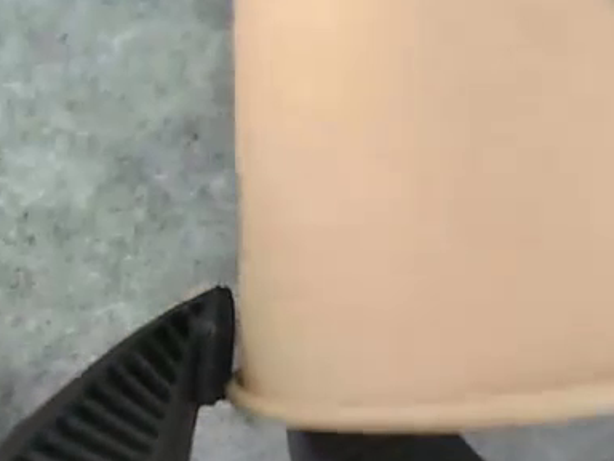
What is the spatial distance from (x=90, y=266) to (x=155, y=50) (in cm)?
4.5

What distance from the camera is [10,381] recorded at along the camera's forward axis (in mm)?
148

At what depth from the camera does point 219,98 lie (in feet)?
0.466

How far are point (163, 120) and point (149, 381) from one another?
2.27 inches

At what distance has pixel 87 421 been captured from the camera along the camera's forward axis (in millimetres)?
95

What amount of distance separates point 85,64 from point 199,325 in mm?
59

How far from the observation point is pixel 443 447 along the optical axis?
97 mm

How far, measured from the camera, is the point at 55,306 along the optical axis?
0.146 metres

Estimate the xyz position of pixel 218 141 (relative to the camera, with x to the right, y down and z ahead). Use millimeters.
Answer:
(-18, -18, 143)

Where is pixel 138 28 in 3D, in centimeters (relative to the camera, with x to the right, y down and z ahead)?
(-3.3, -4.0, 14.1)

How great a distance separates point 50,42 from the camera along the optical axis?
14.1 centimetres

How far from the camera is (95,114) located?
142 millimetres

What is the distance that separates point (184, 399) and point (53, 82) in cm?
7.2

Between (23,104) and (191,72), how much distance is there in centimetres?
3.4

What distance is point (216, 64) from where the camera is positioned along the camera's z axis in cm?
14.1

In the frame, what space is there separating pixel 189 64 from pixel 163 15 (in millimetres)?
11

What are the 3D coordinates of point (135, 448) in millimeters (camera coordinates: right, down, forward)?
(-22, 28, 93)

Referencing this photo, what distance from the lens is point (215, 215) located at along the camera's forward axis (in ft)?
0.473
